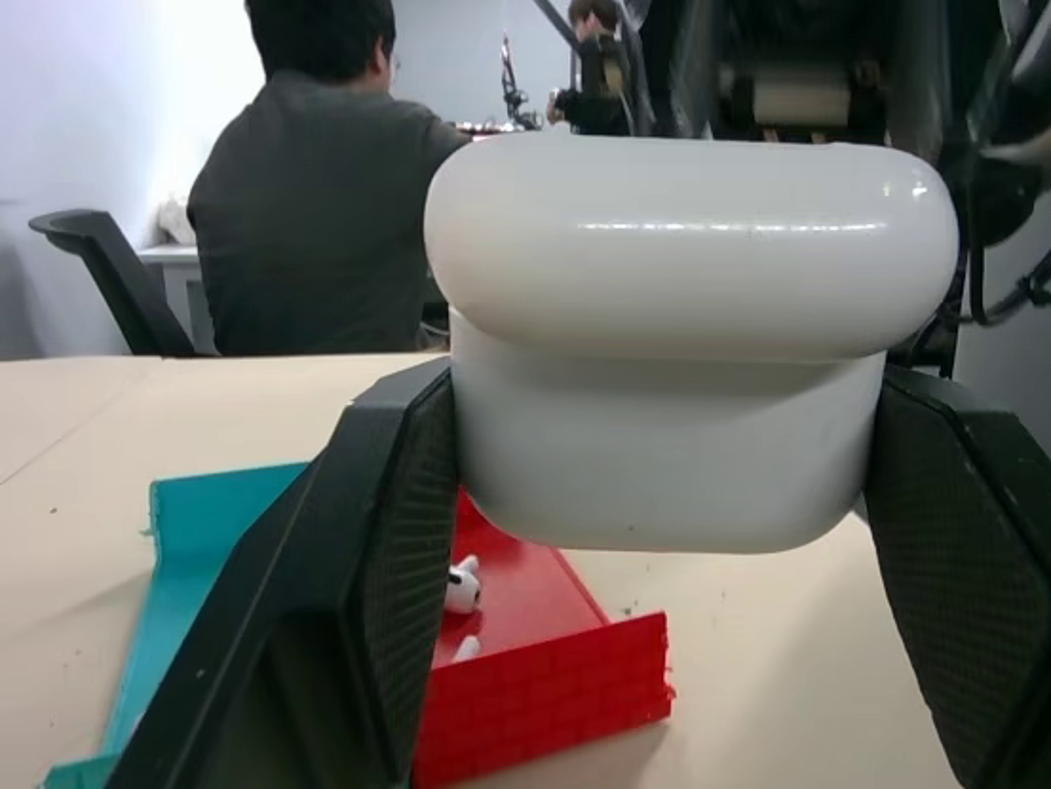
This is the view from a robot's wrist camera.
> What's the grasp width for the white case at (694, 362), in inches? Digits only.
1.9
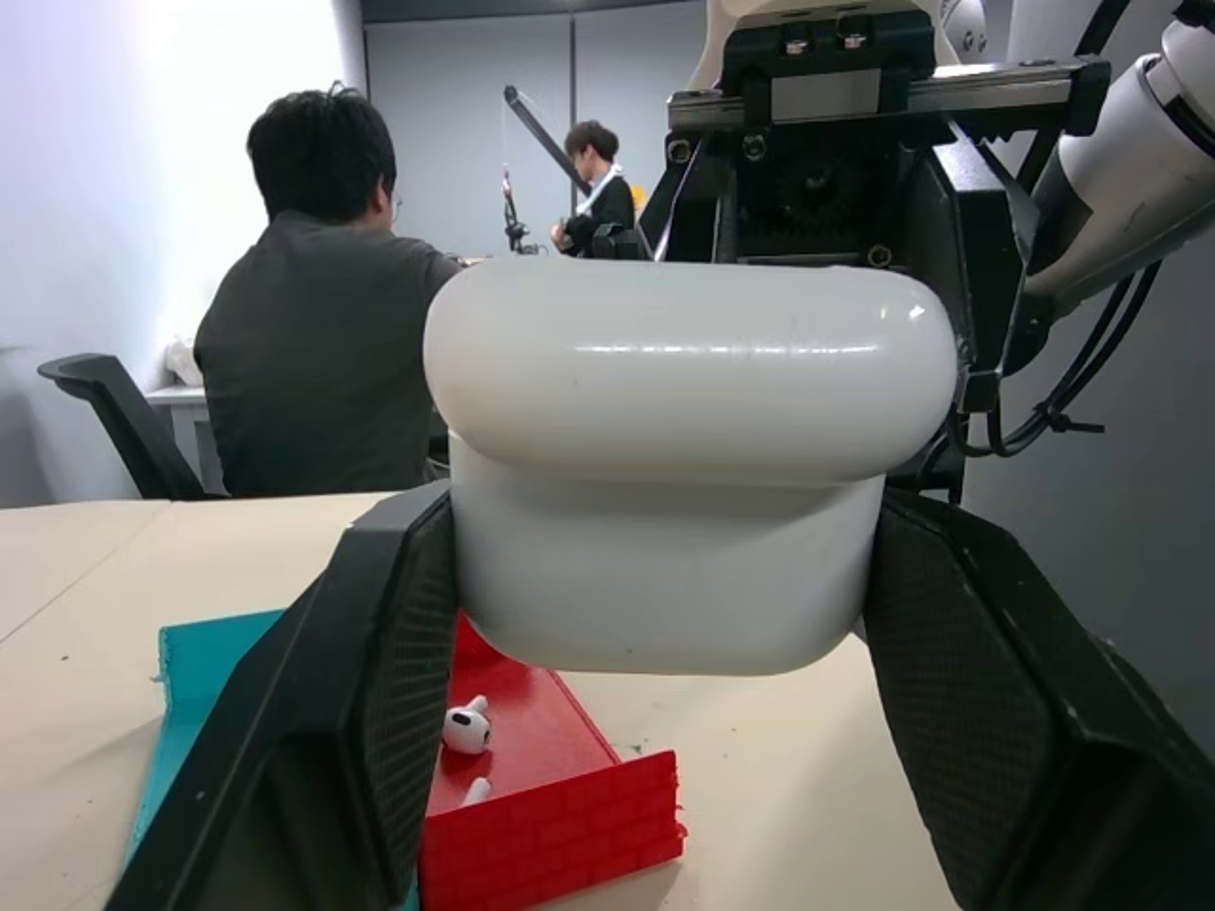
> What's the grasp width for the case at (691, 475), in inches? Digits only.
1.9
